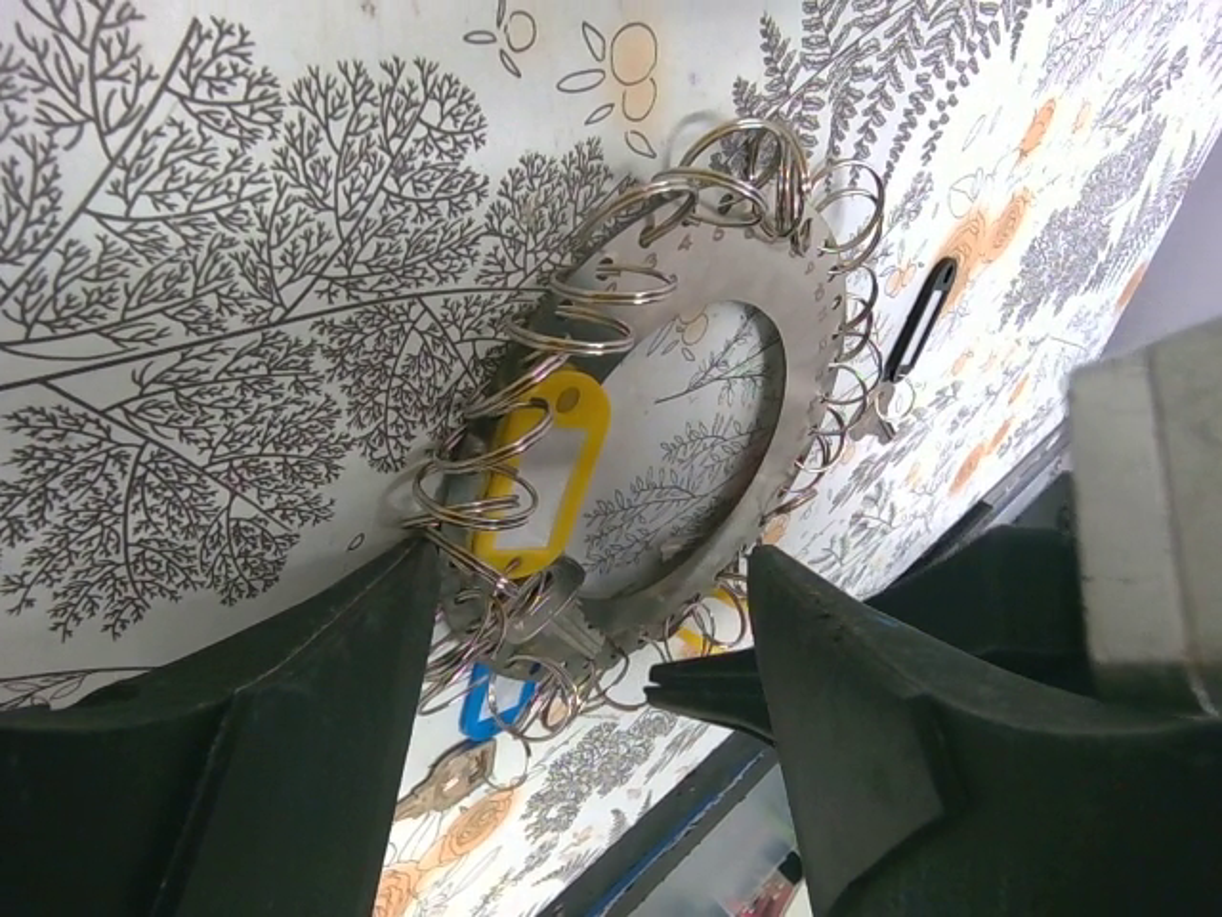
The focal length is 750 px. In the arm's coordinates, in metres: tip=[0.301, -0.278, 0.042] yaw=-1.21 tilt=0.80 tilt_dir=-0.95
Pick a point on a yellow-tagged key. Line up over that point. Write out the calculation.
Yellow-tagged key: pixel (520, 553)
Where the gripper would land: (537, 517)
Error right in the image ≈ -0.005 m
Error up in the image ≈ -0.008 m
Image right, in the arm's axes = (cos(yaw), sin(yaw)) = (cos(-1.21), sin(-1.21)) = (0.353, -0.936)
Image up, in the arm's axes = (-sin(yaw), cos(yaw)) = (0.936, 0.353)
Move = error right · image right + error up · image up = -0.005 · (0.353, -0.936) + (-0.008) · (0.936, 0.353) = (-0.009, 0.002) m
New position = tip + move = (0.301, -0.278) + (-0.009, 0.002) = (0.292, -0.276) m
Length of the move = √((-0.009)² + 0.002²) = 0.009 m
Lined up to begin with (within 0.02 m)? 0.009 < 0.02, so yes
